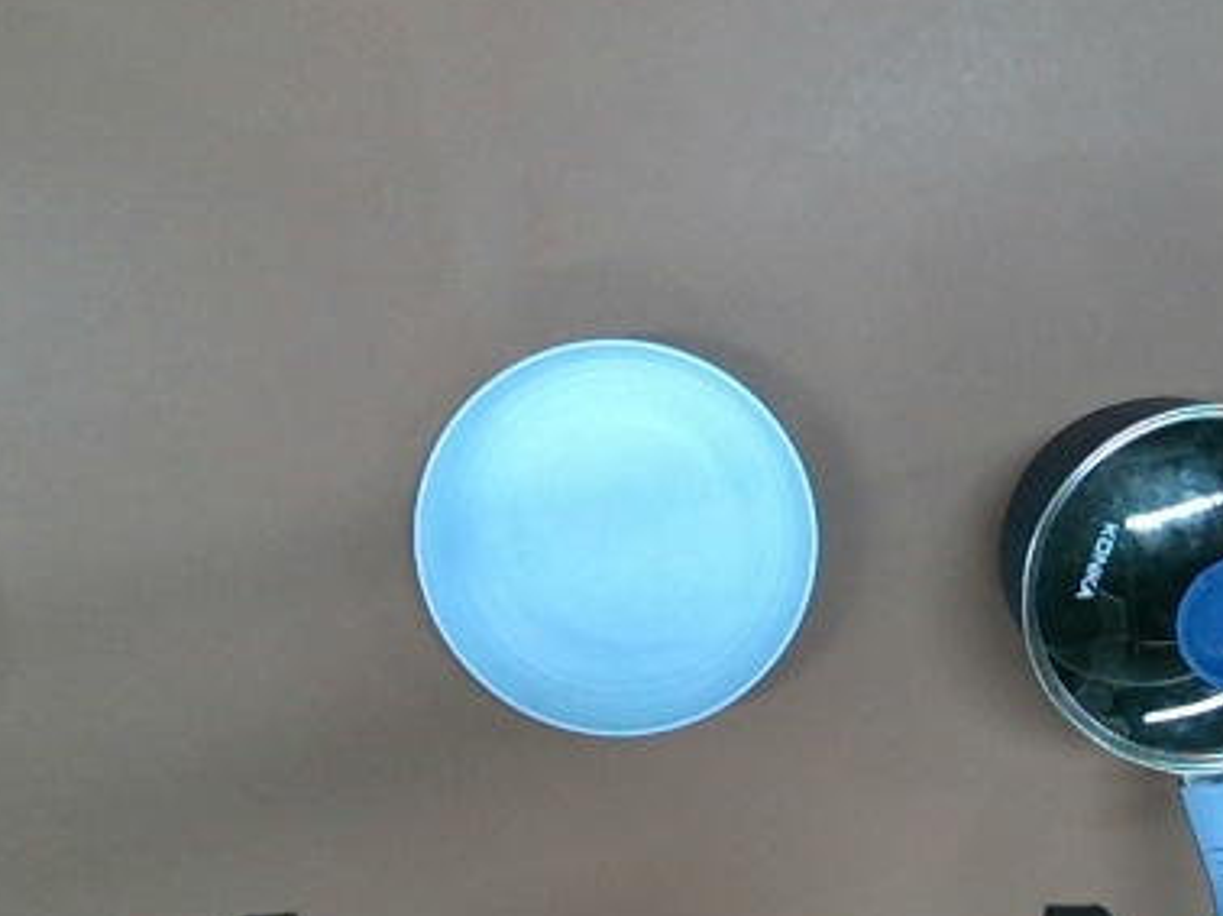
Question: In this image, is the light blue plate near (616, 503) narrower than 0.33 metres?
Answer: yes

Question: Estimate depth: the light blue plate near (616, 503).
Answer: 63.8 centimetres

